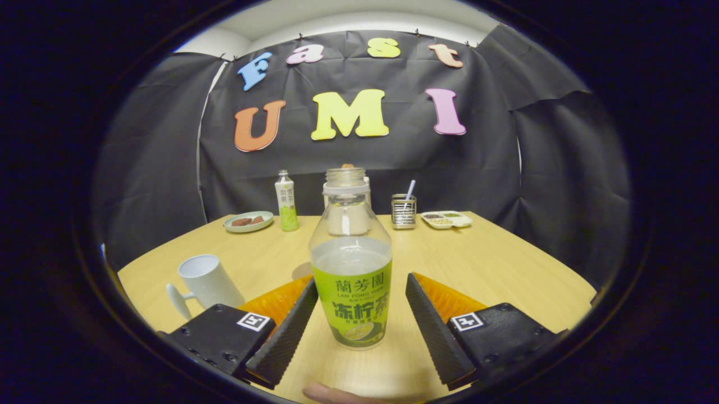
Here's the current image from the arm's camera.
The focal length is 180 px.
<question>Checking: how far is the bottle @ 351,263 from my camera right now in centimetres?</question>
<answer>11cm.</answer>
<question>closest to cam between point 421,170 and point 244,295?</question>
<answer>Point 244,295.</answer>
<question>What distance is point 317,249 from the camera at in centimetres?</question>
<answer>12cm.</answer>
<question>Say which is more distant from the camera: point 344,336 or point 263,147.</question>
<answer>Point 263,147.</answer>
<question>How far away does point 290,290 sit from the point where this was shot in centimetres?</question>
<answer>11cm.</answer>
